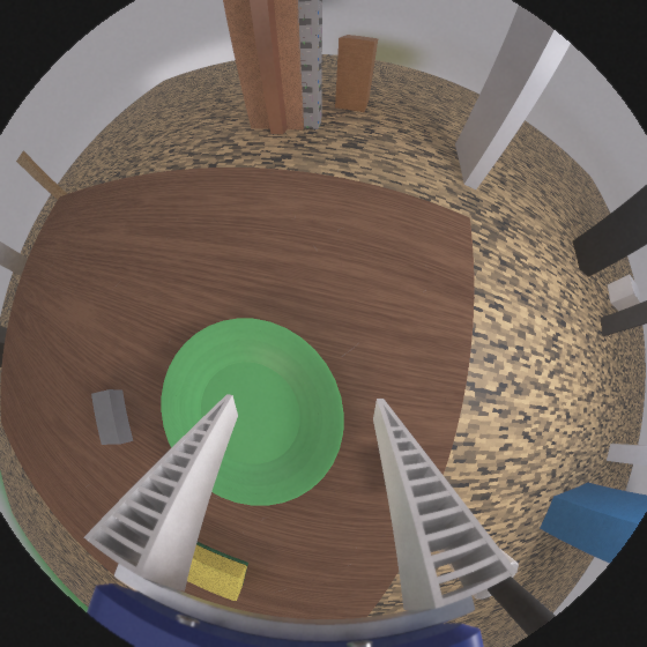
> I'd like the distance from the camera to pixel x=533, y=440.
It's about 75.0 centimeters away.
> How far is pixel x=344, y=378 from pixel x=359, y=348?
I get 3.3 centimeters.
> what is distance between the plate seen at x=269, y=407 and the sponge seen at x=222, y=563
I'd say 21.5 centimeters.
